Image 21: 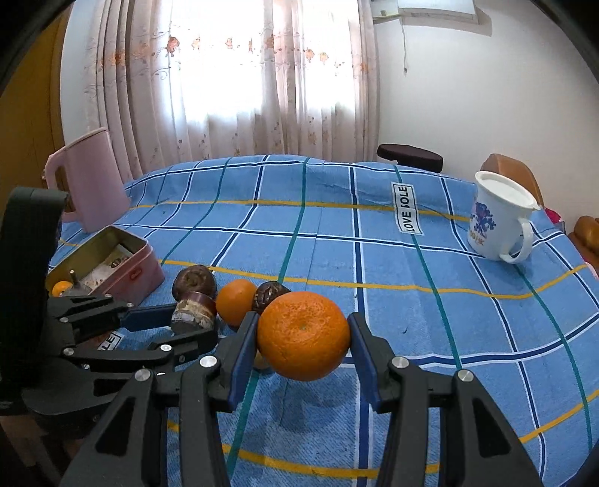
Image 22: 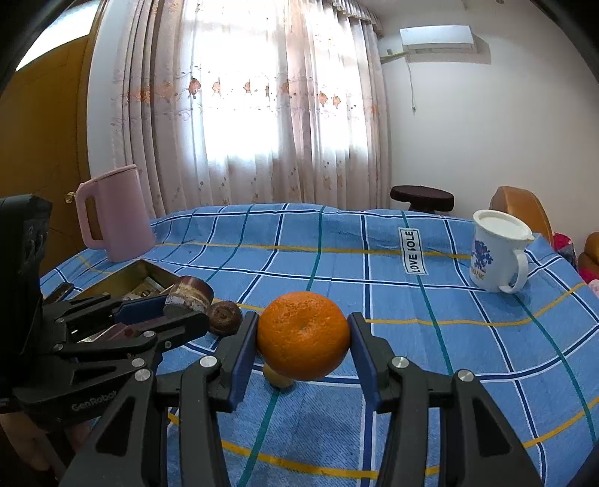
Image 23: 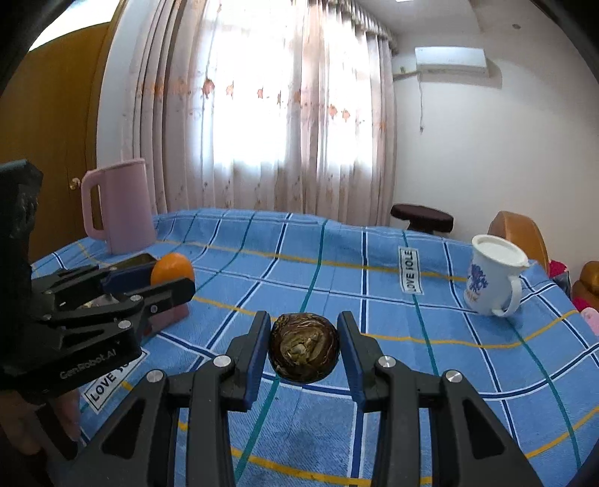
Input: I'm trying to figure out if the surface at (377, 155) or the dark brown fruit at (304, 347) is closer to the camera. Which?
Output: dark brown fruit at (304, 347)
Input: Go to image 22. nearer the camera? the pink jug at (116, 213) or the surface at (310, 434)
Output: surface at (310, 434)
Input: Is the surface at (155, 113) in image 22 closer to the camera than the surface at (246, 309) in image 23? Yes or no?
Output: No.
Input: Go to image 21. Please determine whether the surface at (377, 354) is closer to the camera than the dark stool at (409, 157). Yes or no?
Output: Yes.
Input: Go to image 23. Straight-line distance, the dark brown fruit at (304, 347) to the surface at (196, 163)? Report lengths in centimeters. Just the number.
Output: 119.3
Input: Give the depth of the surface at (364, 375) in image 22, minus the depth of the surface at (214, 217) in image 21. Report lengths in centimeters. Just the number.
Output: -25.1
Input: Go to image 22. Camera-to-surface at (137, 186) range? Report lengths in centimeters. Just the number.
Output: 41.7
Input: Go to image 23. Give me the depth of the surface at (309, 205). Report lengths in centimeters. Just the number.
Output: 159.0
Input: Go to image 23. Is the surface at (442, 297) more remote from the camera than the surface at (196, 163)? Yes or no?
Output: No.
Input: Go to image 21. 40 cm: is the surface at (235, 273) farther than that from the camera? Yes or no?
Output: No.
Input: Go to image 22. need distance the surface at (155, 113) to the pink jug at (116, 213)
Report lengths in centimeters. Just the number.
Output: 77.8
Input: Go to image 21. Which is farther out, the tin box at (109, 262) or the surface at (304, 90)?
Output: surface at (304, 90)
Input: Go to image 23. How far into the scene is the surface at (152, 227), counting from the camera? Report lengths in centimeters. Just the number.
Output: 48.3
